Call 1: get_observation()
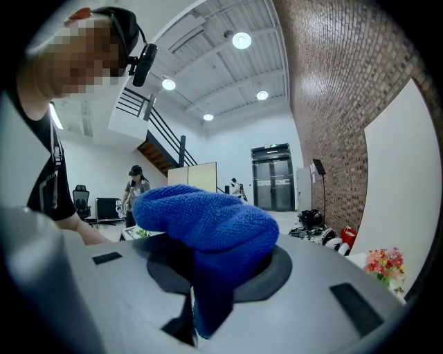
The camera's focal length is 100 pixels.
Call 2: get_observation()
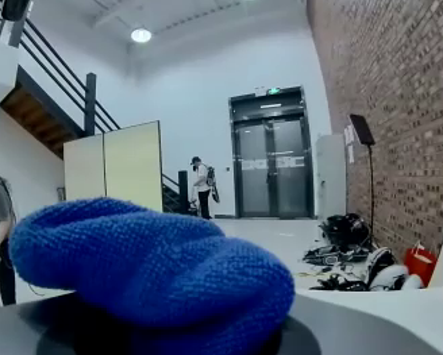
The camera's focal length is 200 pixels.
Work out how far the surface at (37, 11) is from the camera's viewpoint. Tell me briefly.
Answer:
267cm, roughly.
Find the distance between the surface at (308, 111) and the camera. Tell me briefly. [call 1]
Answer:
Roughly 237cm from the viewpoint.
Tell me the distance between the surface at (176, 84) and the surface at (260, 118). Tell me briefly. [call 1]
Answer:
477cm
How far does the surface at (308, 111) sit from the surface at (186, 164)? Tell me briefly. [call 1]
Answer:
Best guess: 484cm.
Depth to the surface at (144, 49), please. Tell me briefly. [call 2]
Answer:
It's roughly 589cm from the lens.
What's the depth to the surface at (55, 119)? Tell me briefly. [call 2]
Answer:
272cm or so.
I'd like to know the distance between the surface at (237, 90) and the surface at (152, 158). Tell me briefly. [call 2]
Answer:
It's about 390cm.
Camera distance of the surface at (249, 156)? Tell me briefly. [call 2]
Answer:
It's about 545cm away.
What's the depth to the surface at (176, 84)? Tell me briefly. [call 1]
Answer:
That's 393cm.
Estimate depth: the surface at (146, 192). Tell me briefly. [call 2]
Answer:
Close to 233cm.
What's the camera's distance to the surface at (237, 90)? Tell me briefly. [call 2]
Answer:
Estimated at 533cm.
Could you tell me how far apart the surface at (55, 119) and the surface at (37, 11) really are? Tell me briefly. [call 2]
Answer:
Approximately 315cm.
